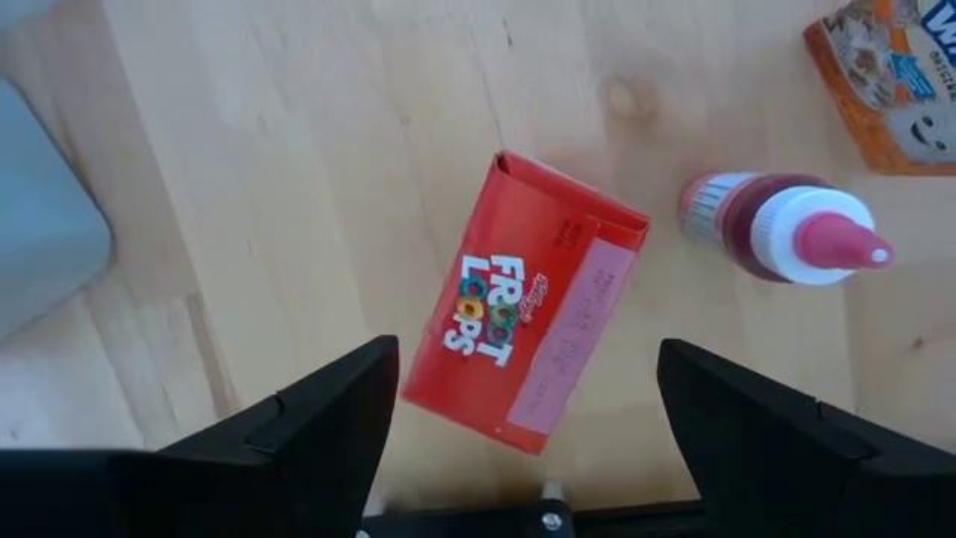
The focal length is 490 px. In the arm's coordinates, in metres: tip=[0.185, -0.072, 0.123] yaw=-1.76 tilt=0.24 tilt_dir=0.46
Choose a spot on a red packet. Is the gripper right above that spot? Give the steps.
Red packet: at (553, 241)
Where the gripper would land: (530, 338)
Gap right in the picture ≈ 0.005 m
Gap up in the picture ≈ 0.024 m
Picture right, in the arm's axes = (cos(yaw), sin(yaw)) = (cos(-1.76), sin(-1.76)) = (-0.188, -0.982)
Picture up, in the arm's axes = (-sin(yaw), cos(yaw)) = (0.982, -0.188)
Move = gap right × picture right + gap up × picture up = 0.005 × (-0.188, -0.982) + 0.024 × (0.982, -0.188) = (0.023, -0.009) m
Target = tip + move = (0.185, -0.072) + (0.023, -0.009) = (0.208, -0.081) m
Distance to move = √(0.023² + (-0.009)²) = 0.025 m
Lined up (within 0.02 m)? 0.025 ≥ 0.02, so no
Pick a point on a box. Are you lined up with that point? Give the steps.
Box: at (882, 44)
Where the gripper would land: (530, 338)
Gap right in the picture ≈ 0.120 m
Gap up in the picture ≈ 0.088 m
Picture right, in the arm's axes = (cos(yaw), sin(yaw)) = (cos(-1.76), sin(-1.76)) = (-0.188, -0.982)
Picture up, in the arm's axes = (-sin(yaw), cos(yaw)) = (0.982, -0.188)
Move = gap right × picture right + gap up × picture up = 0.120 × (-0.188, -0.982) + 0.088 × (0.982, -0.188) = (0.064, -0.134) m
Target = tip + move = (0.185, -0.072) + (0.064, -0.134) = (0.249, -0.206) m
Distance to move = √(0.064² + (-0.134)²) = 0.148 m
Lined up (within 0.02 m)? 0.148 ≥ 0.02, so no
